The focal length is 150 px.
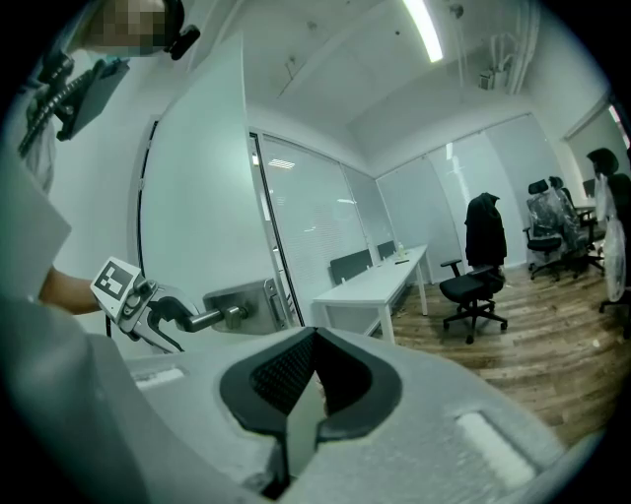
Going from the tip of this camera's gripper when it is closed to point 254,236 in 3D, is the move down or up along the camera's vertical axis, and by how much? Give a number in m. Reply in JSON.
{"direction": "up", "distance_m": 0.159}

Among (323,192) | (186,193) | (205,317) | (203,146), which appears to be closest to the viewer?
(205,317)

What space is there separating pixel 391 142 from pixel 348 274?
272.0cm

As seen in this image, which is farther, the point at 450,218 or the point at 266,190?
the point at 450,218

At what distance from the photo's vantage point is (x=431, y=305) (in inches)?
64.89

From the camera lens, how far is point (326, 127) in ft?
6.601

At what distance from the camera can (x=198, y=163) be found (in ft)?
2.445

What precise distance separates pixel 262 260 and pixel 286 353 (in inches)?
37.71

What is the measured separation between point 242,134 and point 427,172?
279.7 centimetres

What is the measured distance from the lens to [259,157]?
108.7 centimetres

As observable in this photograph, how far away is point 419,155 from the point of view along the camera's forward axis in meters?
2.059

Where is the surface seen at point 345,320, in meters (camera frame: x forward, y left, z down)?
(1.354, -0.258, 0.660)

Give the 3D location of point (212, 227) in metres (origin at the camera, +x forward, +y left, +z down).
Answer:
(0.776, 0.639, -0.148)

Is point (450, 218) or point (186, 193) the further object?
point (450, 218)

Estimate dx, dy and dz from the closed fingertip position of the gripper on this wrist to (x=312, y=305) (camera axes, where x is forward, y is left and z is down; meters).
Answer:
(1.039, 0.048, 0.372)

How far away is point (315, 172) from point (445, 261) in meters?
2.543

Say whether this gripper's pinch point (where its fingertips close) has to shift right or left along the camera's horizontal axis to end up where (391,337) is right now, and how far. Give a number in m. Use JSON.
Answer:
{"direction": "right", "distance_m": 0.449}

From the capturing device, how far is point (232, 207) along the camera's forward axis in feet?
2.881

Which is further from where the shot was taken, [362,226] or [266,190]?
[362,226]

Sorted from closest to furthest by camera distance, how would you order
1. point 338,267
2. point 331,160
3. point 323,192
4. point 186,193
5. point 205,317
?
1. point 205,317
2. point 186,193
3. point 338,267
4. point 323,192
5. point 331,160

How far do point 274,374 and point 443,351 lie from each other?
1.527 metres

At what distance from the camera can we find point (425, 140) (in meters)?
1.911

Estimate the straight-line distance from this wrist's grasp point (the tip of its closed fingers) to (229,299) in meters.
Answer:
0.182

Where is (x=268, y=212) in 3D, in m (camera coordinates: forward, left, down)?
(1.070, 0.379, -0.305)

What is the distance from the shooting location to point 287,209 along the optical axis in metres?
1.189

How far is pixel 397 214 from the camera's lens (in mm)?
2606

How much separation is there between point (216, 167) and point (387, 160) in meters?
2.870
